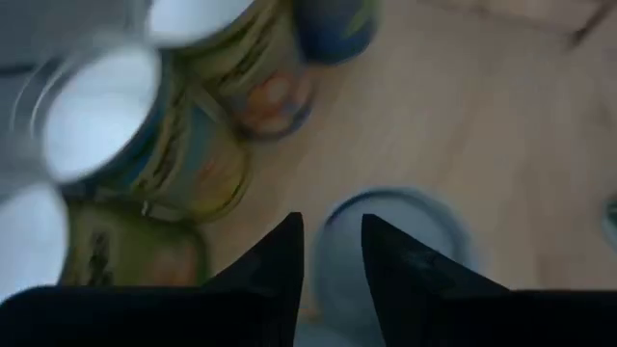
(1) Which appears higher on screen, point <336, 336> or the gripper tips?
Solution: the gripper tips
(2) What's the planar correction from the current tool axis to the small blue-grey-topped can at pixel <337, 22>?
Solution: right by 5 millimeters and up by 78 millimeters
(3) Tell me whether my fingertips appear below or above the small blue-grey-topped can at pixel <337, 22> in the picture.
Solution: below
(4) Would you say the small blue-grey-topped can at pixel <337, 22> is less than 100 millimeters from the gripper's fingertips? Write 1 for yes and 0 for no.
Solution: 0
